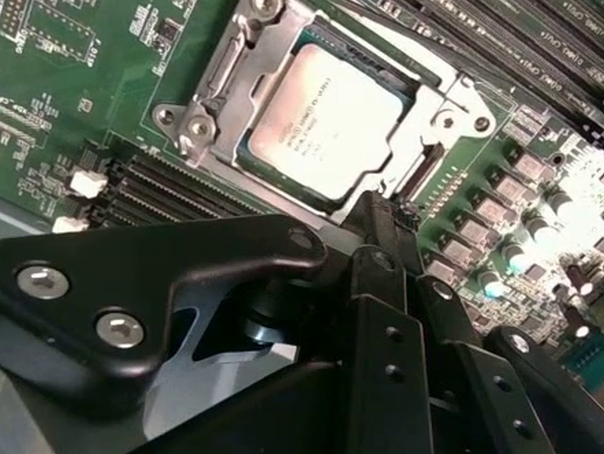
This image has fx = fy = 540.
The silvery cover @ (443,101) to the green board @ (110,55), how far?
A: 11.1 centimetres
B: 4.0 centimetres
C: 6.7 centimetres
D: 18.3 centimetres
Answer: A
Depth of the silvery cover @ (443,101) from the viewer?
A: 17.8 centimetres
B: 6.1 centimetres
C: 10.4 centimetres
Answer: A
From this vantage point, how far off is the green board @ (110,55)?
A: 11.2 centimetres
B: 18.4 centimetres
Answer: B
How far do you reckon the chip @ (323,118) is from the surface at (551,84)?
A: 12.1 centimetres
B: 7.7 centimetres
C: 4.9 centimetres
Answer: B
